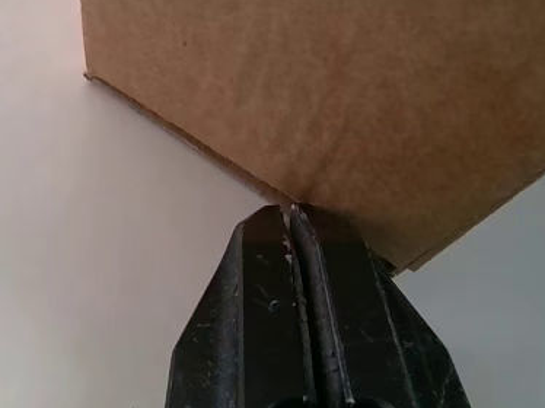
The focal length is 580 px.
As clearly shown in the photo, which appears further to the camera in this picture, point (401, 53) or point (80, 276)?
point (80, 276)

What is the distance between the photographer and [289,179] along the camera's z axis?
91 millimetres

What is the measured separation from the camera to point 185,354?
0.215 ft

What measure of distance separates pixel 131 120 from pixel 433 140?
59mm

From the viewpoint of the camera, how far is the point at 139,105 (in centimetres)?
10.7

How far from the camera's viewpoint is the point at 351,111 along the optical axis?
75mm

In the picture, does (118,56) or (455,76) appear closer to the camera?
(455,76)

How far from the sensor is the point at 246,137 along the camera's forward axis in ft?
0.30

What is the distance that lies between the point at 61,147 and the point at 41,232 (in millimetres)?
16

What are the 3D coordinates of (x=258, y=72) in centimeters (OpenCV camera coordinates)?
(-0.2, -1.8, 7.9)

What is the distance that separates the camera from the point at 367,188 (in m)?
0.08

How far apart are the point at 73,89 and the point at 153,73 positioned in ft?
0.08

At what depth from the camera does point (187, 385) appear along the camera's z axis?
6.2cm

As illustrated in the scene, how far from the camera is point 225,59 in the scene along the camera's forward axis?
0.264 ft

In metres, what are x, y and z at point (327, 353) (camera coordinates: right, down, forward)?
(0.006, 0.016, 0.063)

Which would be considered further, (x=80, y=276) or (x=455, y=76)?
(x=80, y=276)

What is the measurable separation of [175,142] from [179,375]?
0.177 feet

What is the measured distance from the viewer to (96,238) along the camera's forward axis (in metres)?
0.10

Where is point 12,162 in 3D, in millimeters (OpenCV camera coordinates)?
(-46, -7, 99)

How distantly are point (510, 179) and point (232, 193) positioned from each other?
0.164 feet
